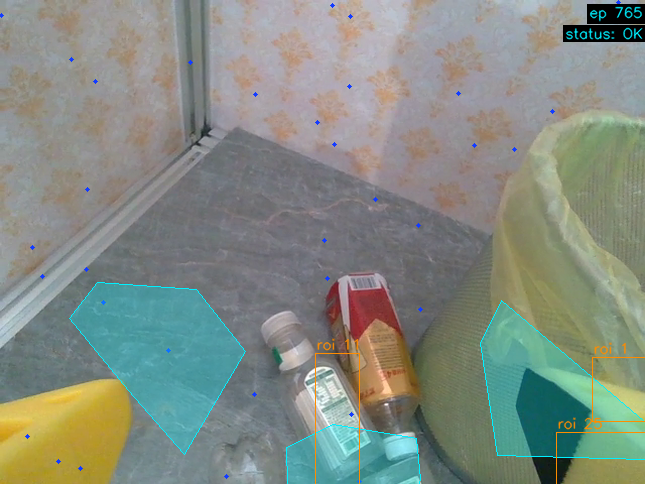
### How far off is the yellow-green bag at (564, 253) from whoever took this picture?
Its depth is about 20.4 centimetres.

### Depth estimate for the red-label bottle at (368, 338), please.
Looks like 39.3 centimetres.

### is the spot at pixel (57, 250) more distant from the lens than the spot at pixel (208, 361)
Yes

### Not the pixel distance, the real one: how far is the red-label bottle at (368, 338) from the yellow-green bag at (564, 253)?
It comes to 22.2 centimetres.

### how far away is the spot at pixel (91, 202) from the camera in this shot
Depth: 53.6 centimetres.

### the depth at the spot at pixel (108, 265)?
The depth is 45.9 centimetres.

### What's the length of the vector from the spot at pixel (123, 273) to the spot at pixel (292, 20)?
Roughly 38.4 centimetres in a straight line.

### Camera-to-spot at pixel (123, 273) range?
Roughly 45.6 centimetres from the viewpoint.

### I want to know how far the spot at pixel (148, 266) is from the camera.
Approximately 46.8 centimetres.

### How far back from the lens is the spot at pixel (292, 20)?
51.7 centimetres.

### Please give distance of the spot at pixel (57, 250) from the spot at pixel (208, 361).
Just about 26.6 centimetres.

